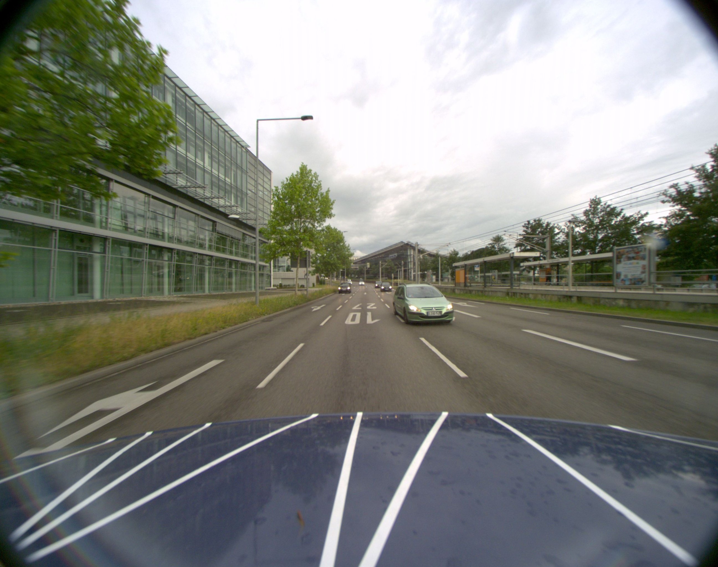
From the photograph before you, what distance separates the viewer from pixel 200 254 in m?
24.1

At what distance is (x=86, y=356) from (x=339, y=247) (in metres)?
39.5

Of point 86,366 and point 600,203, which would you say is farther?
point 600,203

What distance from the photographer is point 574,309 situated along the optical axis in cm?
1248

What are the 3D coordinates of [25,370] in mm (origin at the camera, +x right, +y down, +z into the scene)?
(-5533, 1391, 4172)

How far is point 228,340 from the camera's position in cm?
813

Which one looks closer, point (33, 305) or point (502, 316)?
point (502, 316)

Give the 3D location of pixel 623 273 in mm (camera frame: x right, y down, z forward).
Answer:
(12121, -605, 11612)

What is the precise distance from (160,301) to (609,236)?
164 feet

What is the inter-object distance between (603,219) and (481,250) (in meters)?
34.6

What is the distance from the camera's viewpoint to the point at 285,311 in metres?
15.4

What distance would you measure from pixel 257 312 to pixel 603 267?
49795 mm

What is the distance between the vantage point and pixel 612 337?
7.10 metres

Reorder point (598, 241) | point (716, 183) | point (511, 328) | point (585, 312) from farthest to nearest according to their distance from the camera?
point (598, 241) > point (716, 183) > point (585, 312) > point (511, 328)

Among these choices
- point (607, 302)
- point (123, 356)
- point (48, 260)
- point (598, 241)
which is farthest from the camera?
point (598, 241)

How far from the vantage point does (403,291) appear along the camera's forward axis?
12.0 m

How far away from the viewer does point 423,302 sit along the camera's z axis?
10.3 metres

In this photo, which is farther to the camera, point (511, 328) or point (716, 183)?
point (716, 183)

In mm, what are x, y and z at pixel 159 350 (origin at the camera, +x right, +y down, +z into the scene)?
(-5071, 1623, 6374)

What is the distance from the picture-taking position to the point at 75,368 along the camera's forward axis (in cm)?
470

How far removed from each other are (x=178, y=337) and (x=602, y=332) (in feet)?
41.8

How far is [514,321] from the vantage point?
1014cm

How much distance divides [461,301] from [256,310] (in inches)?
608
